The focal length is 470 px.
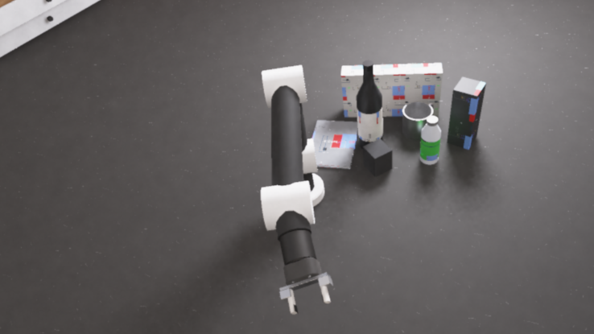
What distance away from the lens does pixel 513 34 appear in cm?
183.8

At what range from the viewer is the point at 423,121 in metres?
1.44

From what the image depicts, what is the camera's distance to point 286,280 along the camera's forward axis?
0.89 m

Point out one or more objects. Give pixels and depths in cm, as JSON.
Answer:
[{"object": "book", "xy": [335, 143], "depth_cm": 151.8}, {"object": "box", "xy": [377, 157], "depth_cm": 135.6}, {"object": "bottle", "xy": [430, 142], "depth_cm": 135.0}]

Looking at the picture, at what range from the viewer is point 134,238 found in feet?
4.50

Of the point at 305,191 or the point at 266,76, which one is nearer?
the point at 305,191

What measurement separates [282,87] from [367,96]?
31.8 centimetres

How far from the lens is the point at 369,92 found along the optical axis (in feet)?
4.41

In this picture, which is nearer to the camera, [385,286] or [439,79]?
[385,286]

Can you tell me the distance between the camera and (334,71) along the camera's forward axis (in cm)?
182.1

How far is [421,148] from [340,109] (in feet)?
1.20

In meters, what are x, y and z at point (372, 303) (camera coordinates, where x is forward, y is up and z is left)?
(1.128, -0.324, -0.180)

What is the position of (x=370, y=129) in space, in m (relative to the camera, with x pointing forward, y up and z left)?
(1.422, 0.114, -0.223)

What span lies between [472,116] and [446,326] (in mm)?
602

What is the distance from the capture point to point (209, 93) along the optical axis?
1.82 metres

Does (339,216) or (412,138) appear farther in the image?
(412,138)

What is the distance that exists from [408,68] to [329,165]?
397 mm

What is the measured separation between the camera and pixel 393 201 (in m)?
1.33
